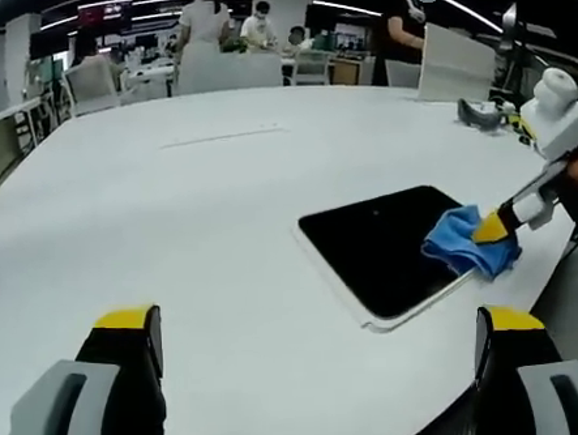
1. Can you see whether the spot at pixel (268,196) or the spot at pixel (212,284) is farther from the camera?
the spot at pixel (268,196)
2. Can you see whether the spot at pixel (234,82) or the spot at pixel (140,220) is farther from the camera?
the spot at pixel (234,82)
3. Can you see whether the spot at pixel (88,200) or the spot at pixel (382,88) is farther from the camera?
the spot at pixel (382,88)
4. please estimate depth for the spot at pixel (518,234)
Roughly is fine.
about 30 cm
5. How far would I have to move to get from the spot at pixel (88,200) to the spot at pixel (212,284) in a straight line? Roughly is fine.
about 32 cm
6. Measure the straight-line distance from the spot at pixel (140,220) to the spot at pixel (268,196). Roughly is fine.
about 19 cm
